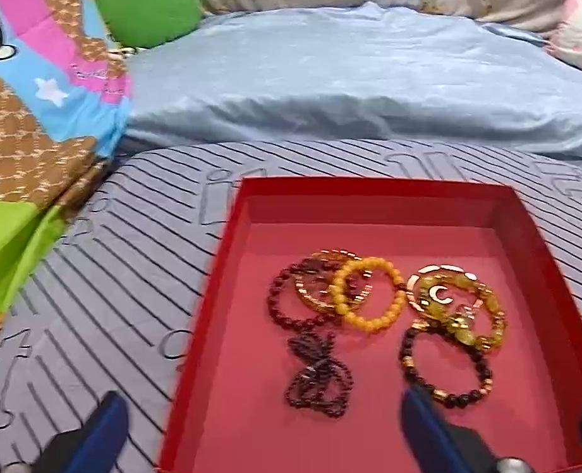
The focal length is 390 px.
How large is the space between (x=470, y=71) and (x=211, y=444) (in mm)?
744

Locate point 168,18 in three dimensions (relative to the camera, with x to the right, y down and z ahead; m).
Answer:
(-0.340, -0.651, 0.972)

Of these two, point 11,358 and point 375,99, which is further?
point 375,99

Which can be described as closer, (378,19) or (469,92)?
(469,92)

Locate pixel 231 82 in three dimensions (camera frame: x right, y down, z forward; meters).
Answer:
(-0.092, -0.253, 0.593)

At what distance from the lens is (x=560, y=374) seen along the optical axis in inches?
8.12

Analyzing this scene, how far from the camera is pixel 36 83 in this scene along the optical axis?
450 mm

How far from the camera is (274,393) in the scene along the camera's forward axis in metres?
0.23

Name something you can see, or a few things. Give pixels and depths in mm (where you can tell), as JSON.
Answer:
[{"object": "red tray", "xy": [200, 353], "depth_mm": 215}, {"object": "dark red bead bracelet", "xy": [285, 303]}, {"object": "orange bead bracelet", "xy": [373, 297]}, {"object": "gold bangle", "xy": [316, 284]}, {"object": "black bead bracelet", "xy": [446, 372]}, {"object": "yellow bead bracelet", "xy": [484, 316]}]

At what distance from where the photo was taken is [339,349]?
0.25m

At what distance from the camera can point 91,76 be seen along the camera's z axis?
1.926 feet

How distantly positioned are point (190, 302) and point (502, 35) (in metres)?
1.27

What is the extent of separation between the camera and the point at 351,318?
249 millimetres

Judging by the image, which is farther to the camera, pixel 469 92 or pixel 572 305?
pixel 469 92

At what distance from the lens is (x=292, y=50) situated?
74.8 centimetres

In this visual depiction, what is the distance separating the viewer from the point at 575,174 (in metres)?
0.42

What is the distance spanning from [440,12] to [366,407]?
1.33m

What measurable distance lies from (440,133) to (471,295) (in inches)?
13.16
